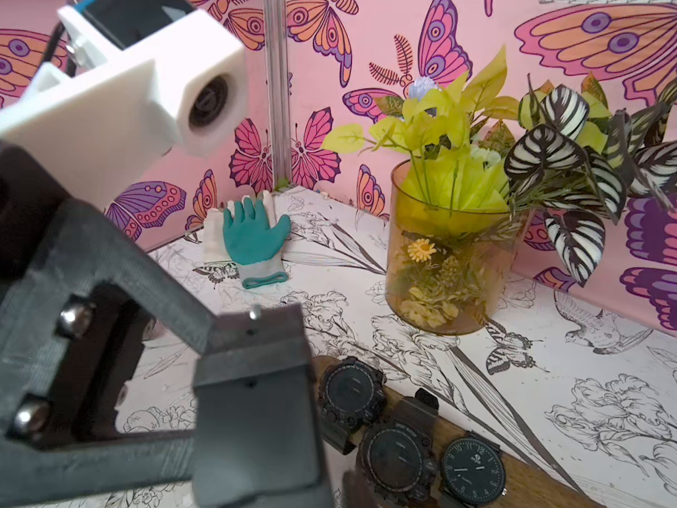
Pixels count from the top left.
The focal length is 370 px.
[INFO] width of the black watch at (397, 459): 50 millimeters
